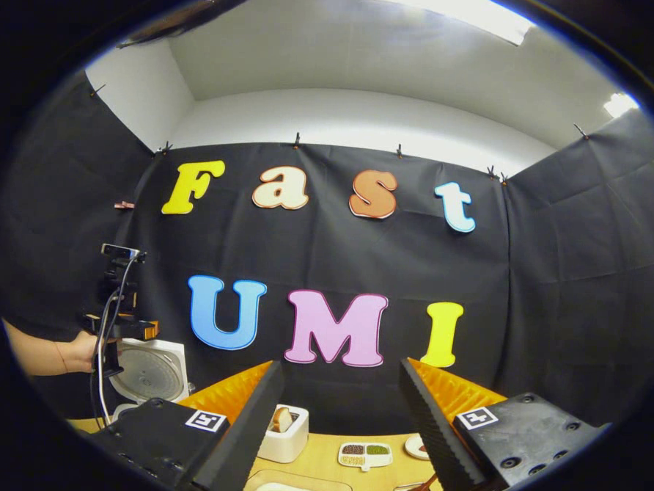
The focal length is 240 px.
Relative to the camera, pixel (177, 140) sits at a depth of 105.7 cm.
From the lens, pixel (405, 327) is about 77.1 cm away.
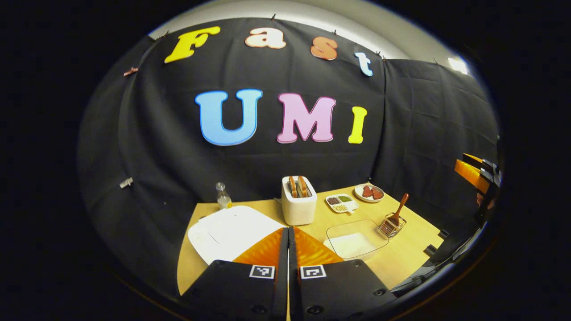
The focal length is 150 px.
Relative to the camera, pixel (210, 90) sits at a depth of 53.4 cm.
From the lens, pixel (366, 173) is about 106.7 cm away.
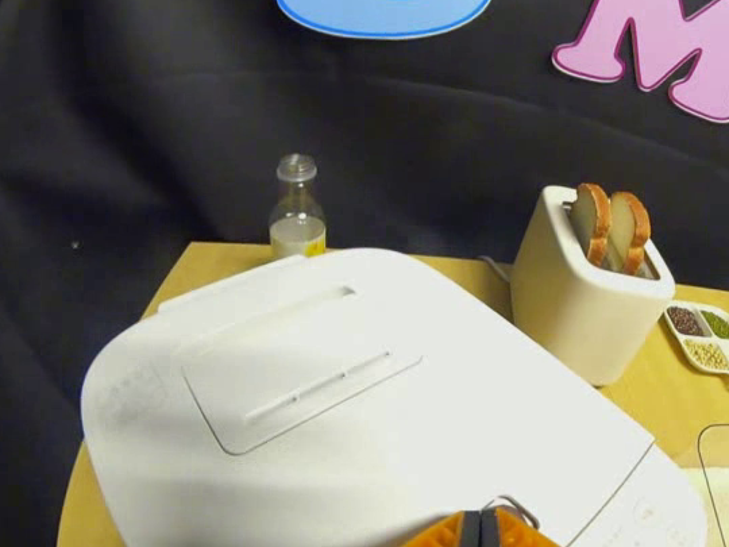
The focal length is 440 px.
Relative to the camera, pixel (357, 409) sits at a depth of 17.7 cm.
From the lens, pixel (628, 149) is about 56.0 cm away.
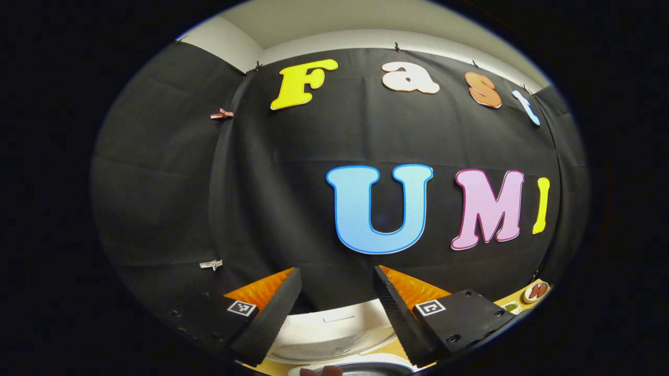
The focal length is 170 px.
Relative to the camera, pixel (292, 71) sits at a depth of 60.4 cm.
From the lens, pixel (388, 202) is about 48.6 cm away.
